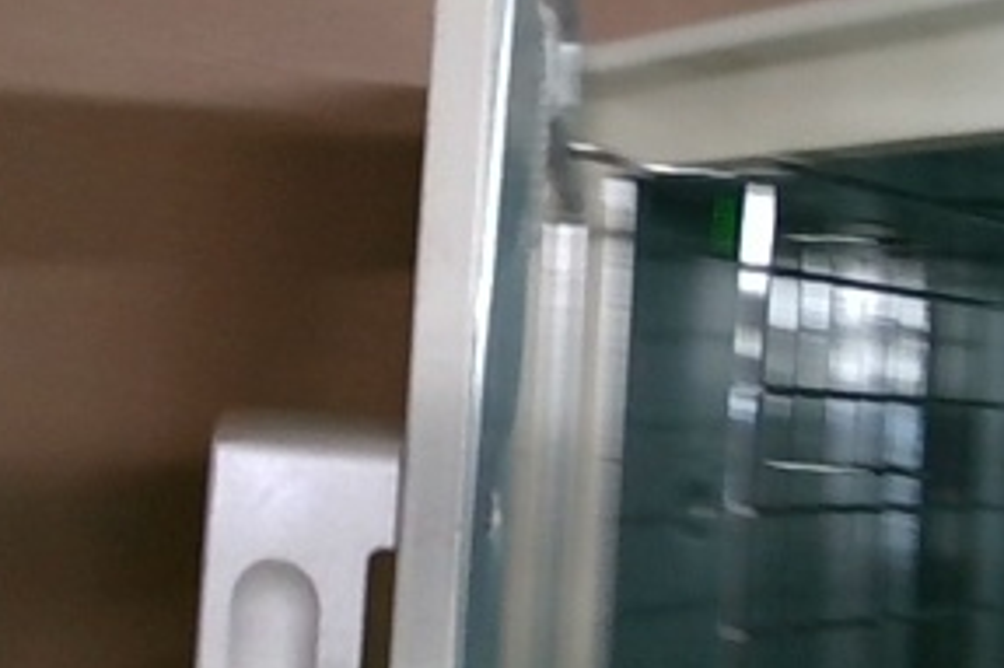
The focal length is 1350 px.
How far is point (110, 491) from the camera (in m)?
0.281
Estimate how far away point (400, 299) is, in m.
0.331
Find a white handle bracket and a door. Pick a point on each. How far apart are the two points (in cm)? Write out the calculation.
White handle bracket: at (292, 589), depth ≈ 17.2 cm
Door: at (491, 323), depth ≈ 14.2 cm
Offset in the image plane ≈ 4.2 cm
Depth offset = 17.2 - 14.2 = 3.0 cm
Total distance = √(offset in the image plane² + depth offset²) = √(4.2² + 3.0²) = 5.2 cm
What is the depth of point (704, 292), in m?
0.318
